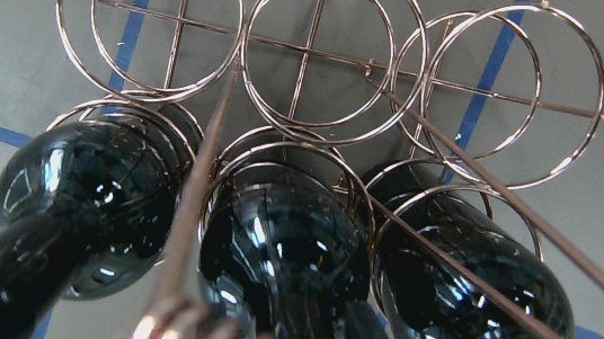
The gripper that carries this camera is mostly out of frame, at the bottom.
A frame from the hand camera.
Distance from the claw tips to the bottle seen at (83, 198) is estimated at 79 mm.
